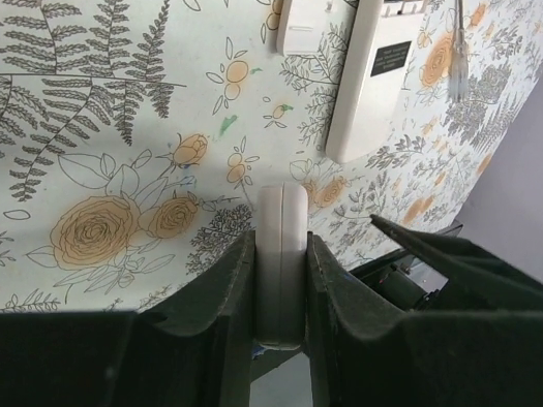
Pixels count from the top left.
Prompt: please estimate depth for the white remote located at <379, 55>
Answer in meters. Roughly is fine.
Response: ~0.23 m.

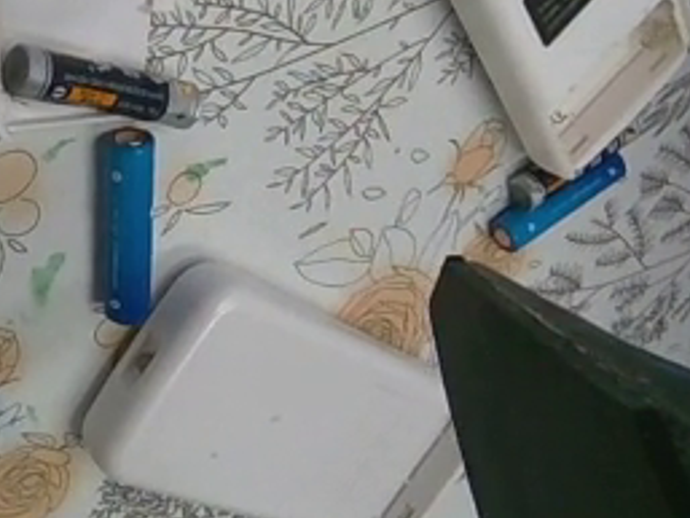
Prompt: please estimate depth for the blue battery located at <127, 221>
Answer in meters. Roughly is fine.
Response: ~0.21 m.

